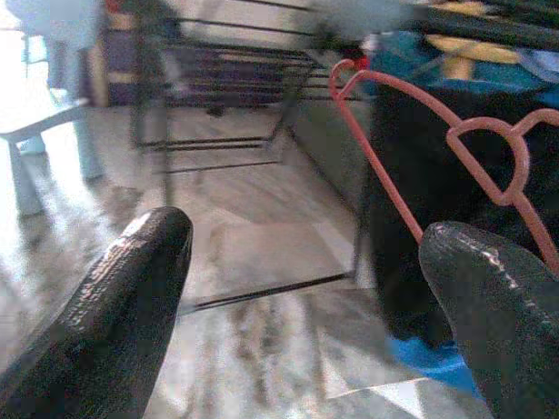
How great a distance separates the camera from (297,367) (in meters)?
0.93

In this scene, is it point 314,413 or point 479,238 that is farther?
point 314,413

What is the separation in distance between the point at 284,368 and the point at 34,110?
3.290ft

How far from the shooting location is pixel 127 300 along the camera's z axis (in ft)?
0.22

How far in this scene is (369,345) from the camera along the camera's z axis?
1.01 metres

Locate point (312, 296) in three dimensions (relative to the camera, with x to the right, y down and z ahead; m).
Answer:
(0.098, 0.258, 1.101)

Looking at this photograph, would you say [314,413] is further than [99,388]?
Yes

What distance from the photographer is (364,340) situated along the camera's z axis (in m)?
1.02

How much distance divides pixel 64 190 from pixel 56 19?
20.38 inches

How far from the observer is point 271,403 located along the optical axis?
2.788 ft

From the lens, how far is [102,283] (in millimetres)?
66

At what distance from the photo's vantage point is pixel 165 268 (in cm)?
8.2

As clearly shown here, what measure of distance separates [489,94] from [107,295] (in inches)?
17.71

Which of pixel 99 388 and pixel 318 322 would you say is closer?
pixel 99 388

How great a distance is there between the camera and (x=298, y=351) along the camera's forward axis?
959mm

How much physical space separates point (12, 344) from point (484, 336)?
1.05 metres

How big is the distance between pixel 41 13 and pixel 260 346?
3.650 feet

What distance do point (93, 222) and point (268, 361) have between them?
2.275ft

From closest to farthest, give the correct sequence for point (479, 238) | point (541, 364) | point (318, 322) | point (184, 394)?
1. point (541, 364)
2. point (479, 238)
3. point (184, 394)
4. point (318, 322)

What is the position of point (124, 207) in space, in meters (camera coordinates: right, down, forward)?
(-0.513, -0.007, 1.242)

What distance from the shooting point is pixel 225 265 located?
1128 mm

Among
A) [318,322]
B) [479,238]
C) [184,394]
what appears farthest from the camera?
[318,322]

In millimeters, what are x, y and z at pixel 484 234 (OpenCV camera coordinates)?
(47, 6, 84)
